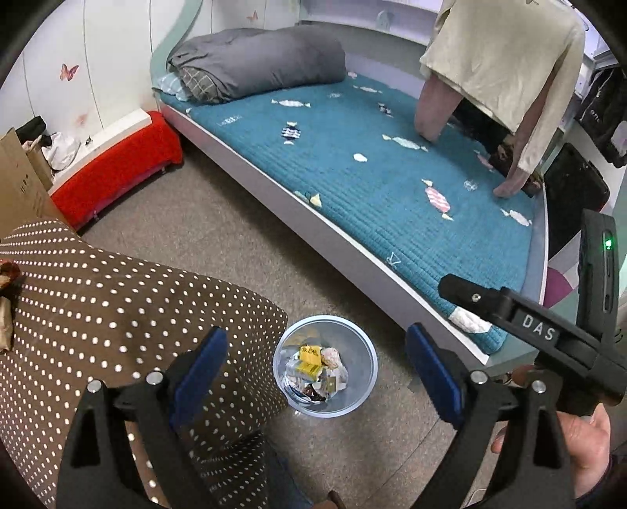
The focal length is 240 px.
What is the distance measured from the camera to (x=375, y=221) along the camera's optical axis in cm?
52.4

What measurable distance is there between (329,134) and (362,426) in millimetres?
981

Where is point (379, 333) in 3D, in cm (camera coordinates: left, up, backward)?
(-23.5, -26.2, -82.6)

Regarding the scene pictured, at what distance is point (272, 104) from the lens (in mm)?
840

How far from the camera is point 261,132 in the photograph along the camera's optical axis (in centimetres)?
70.5

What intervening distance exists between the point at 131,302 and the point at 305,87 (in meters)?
1.283

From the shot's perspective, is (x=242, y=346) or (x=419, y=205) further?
(x=419, y=205)

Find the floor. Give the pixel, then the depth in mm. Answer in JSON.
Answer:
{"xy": [220, 239], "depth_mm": 968}

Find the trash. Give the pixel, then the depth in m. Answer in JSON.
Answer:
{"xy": [315, 371], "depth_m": 0.682}

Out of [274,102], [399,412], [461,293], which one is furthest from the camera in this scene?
[274,102]

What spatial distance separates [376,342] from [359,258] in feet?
1.384

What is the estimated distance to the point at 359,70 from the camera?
1.272m

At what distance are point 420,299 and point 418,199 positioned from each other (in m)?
0.280

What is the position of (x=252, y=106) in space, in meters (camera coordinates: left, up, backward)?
(0.258, 0.636, -0.817)

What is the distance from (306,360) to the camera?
690mm

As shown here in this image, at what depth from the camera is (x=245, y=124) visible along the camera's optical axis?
0.729 meters

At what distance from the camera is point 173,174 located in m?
1.166

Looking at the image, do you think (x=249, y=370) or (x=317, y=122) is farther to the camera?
(x=317, y=122)

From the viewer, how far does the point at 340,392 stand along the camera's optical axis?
678mm
